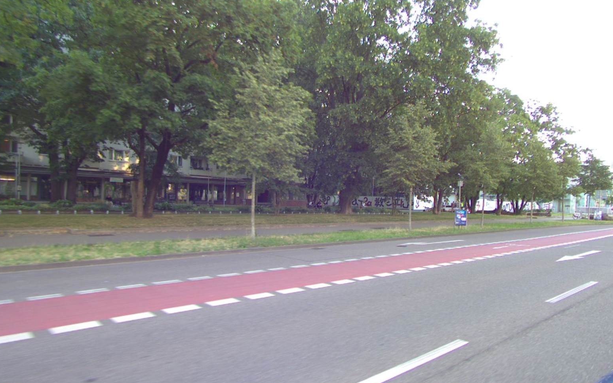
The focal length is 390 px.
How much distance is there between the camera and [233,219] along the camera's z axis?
20557 mm

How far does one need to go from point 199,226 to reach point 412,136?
11.7 metres

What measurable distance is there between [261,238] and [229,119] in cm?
434

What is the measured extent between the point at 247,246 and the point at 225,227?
5.97 metres

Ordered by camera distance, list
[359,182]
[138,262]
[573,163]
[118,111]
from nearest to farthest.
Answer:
[138,262] < [118,111] < [359,182] < [573,163]

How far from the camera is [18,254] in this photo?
30.7ft

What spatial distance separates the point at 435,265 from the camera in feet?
33.4

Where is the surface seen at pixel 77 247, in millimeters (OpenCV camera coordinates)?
(-6559, 1541, 10748)

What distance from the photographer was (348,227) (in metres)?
22.4

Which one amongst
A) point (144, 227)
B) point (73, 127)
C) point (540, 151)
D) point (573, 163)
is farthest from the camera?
point (573, 163)

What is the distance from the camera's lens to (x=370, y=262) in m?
10.4

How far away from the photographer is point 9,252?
9624 millimetres

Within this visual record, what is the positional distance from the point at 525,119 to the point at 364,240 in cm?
3702

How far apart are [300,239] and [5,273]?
9.26m

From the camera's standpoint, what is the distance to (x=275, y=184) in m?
22.7

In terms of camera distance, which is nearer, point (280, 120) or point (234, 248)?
point (234, 248)

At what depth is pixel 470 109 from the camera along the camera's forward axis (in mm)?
40483

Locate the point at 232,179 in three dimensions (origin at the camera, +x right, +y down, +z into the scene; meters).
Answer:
(-11.74, -1.87, 61.10)

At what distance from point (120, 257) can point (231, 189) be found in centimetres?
5508

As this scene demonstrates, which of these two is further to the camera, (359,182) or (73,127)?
(359,182)

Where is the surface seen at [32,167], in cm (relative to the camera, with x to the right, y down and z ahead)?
(-3115, -262, 4249)

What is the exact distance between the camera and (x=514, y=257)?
12.3m
